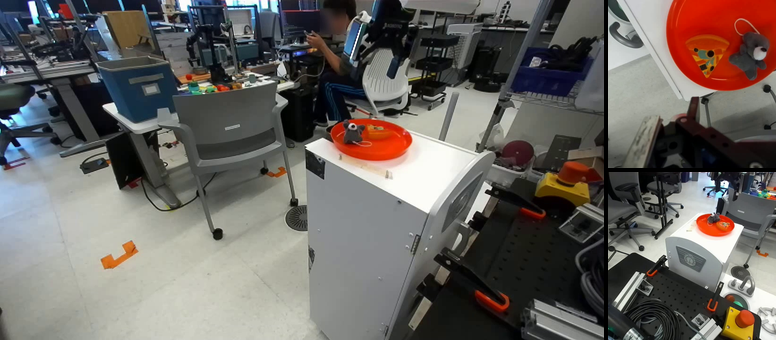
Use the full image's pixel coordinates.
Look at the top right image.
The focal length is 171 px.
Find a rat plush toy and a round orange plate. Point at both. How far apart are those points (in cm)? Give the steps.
Rat plush toy: at (746, 62), depth ≈ 25.4 cm
Round orange plate: at (711, 18), depth ≈ 24.9 cm
Gap across the image ≈ 8.1 cm
Depth gap = 25.4 − 24.9 = 0.5 cm
Total distance = √(gap across the image² + depth gap²) = √(8.1² + 0.5²) = 8.1 cm
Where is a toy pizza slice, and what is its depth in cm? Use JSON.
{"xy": [707, 55], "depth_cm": 25.8}
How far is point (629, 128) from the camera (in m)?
1.50
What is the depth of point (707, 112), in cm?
122.7
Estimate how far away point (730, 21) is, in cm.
25.2
